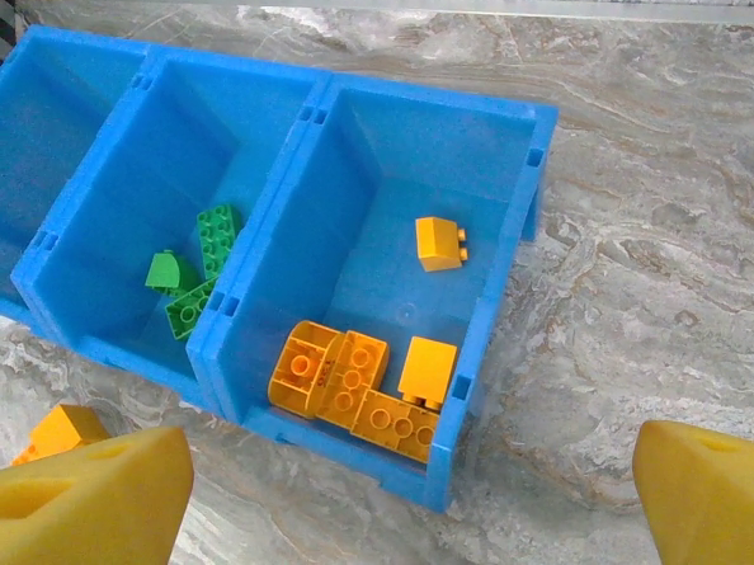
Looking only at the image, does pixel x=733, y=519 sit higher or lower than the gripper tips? lower
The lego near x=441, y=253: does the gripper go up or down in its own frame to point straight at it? down
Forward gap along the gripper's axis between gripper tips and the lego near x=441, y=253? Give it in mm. 258 mm
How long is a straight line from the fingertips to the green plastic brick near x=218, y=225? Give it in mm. 365 mm
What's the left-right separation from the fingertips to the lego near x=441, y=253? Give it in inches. right: 0.9 in
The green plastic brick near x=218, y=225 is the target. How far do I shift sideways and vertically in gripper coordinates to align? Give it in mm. left: 159 mm and down: 78 mm
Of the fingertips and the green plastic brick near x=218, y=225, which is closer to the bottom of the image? the fingertips
